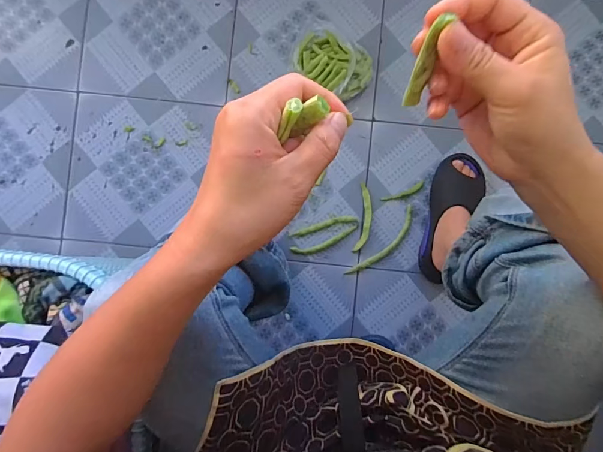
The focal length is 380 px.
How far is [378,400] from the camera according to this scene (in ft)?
1.37

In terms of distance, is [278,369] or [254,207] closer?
[254,207]

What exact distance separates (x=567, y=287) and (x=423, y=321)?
475 mm

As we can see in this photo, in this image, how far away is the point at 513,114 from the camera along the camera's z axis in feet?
0.69

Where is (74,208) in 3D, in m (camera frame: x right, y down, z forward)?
(-0.456, -0.034, 0.796)

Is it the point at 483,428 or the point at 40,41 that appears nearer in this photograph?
the point at 483,428

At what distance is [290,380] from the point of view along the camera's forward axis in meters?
0.46

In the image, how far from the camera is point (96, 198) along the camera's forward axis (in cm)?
79.2

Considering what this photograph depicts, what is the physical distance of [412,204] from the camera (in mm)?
756

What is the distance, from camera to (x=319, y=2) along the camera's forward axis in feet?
2.54

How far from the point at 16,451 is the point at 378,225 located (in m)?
0.63

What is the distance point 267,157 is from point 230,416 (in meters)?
0.28

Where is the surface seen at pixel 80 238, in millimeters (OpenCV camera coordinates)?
(-443, 26, 795)

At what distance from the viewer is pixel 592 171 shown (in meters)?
0.22

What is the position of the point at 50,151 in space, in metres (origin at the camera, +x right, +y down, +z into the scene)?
(-0.502, -0.149, 0.798)

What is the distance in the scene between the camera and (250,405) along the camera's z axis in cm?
39.4

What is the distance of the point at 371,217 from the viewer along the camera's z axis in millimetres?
754

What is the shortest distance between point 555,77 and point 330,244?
578mm

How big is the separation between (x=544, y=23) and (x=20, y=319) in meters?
0.53

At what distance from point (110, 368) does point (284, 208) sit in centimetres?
14.6

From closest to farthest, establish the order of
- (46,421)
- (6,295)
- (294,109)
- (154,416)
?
(294,109)
(46,421)
(154,416)
(6,295)

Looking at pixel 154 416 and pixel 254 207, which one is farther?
pixel 154 416

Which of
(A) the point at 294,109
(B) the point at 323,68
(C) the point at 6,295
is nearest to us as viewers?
(A) the point at 294,109
